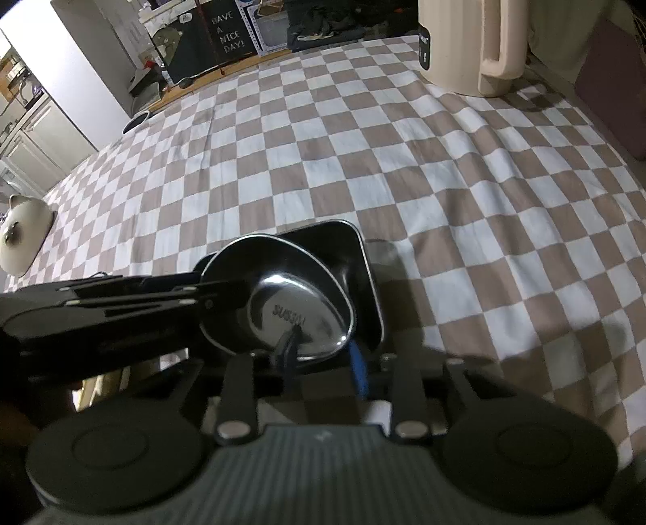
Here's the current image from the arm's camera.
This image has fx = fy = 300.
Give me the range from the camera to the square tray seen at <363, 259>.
19.9cm.

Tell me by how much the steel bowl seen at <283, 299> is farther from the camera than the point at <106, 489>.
16.8cm.

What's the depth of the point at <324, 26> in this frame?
117.7cm.

